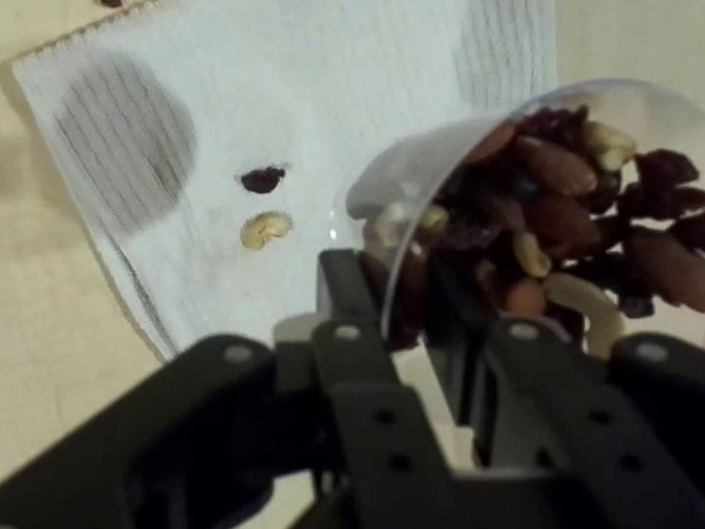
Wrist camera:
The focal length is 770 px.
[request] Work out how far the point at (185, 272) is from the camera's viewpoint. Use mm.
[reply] about 356 mm
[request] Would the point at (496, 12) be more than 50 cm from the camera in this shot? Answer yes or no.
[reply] no
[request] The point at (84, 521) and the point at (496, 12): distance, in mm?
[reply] about 307 mm
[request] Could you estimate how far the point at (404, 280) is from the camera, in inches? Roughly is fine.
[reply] about 6 in
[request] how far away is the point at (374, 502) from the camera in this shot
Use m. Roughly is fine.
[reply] about 0.08 m
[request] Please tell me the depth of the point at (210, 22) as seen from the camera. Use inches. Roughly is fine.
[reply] about 12 in
